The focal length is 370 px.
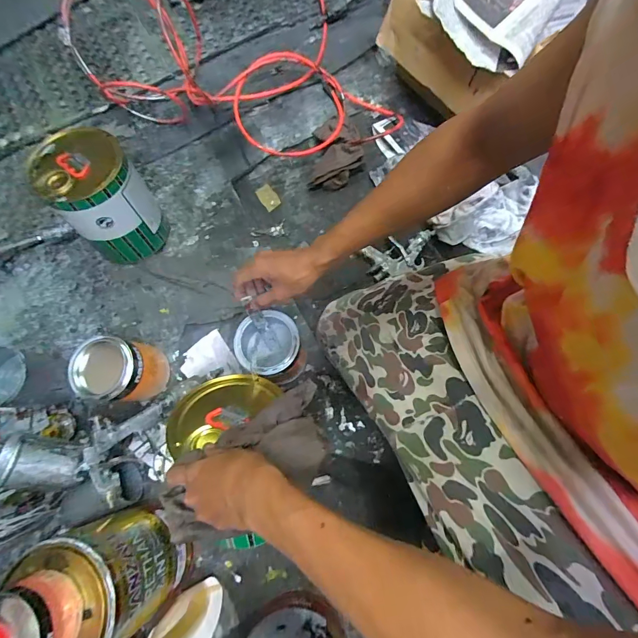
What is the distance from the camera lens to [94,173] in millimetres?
644

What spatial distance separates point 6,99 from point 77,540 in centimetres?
111.3

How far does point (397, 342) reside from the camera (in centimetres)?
52.4

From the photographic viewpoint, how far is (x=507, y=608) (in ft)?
0.707

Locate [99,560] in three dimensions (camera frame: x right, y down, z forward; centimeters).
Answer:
(-27.5, 30.2, 45.9)

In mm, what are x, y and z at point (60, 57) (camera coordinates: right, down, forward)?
(-710, -717, 1007)

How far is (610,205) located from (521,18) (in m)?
0.534

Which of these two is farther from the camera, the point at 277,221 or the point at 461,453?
the point at 277,221

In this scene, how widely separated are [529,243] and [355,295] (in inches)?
12.69

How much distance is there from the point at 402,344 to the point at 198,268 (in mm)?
491

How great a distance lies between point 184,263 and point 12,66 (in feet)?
2.574

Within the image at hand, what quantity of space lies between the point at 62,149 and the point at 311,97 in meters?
0.568

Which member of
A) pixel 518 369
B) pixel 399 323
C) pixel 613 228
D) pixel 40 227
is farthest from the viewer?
pixel 40 227

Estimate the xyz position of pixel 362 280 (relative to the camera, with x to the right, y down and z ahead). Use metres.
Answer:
(0.091, -0.080, 0.758)

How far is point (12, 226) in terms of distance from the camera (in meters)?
0.857

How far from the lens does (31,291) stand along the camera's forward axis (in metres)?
0.811

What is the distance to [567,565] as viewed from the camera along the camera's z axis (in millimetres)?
287

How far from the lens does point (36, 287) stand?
2.668 feet

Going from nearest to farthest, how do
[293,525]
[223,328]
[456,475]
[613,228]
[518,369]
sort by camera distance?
[613,228] → [293,525] → [456,475] → [518,369] → [223,328]

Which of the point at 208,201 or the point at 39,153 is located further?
the point at 208,201

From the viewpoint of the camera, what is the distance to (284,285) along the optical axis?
0.527 m

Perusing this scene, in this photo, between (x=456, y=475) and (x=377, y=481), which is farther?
(x=377, y=481)

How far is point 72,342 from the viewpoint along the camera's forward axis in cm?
76.5
